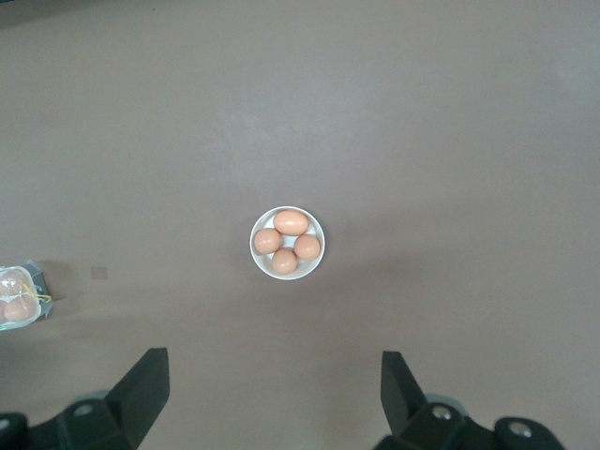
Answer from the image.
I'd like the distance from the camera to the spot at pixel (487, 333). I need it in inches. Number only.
25.2

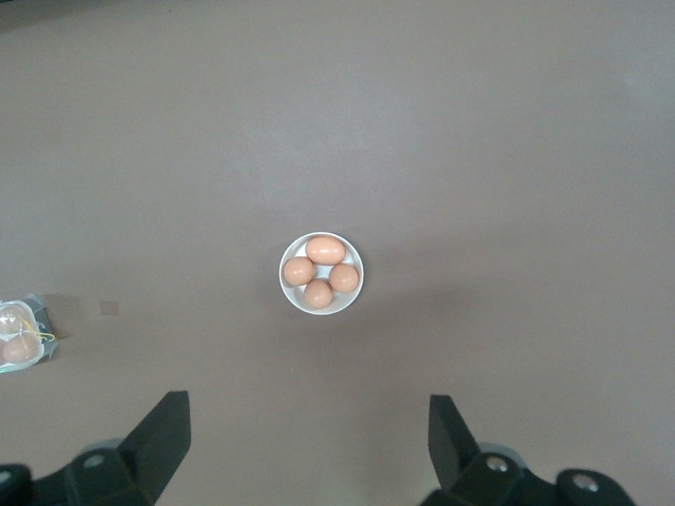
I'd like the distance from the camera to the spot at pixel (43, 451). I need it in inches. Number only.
26.6

